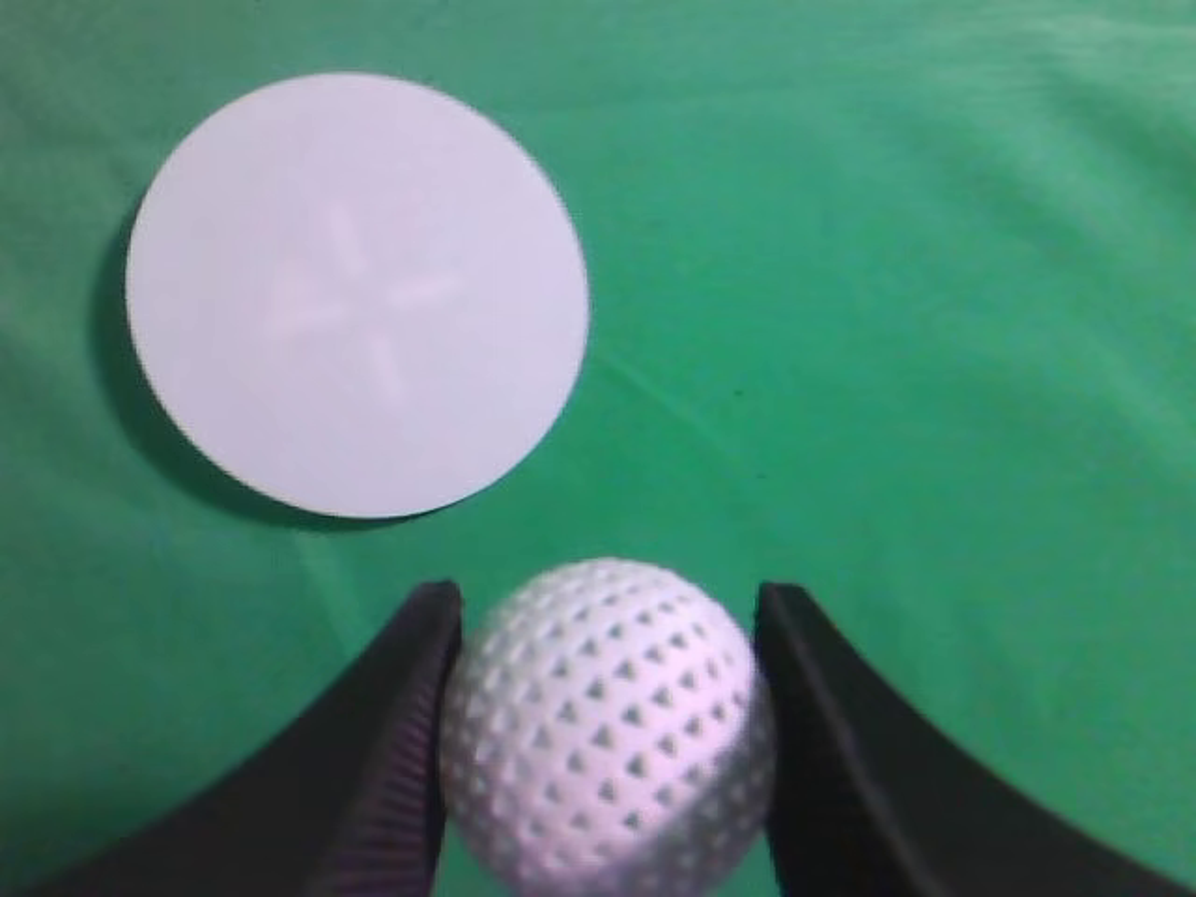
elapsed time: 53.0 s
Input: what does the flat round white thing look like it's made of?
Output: plastic, by the look of it
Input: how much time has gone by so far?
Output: 53.0 seconds
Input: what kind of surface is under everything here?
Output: a wrinkled green surface, like cloth
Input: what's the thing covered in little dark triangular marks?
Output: a white dimpled ball
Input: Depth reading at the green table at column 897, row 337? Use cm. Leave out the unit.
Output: 24.9
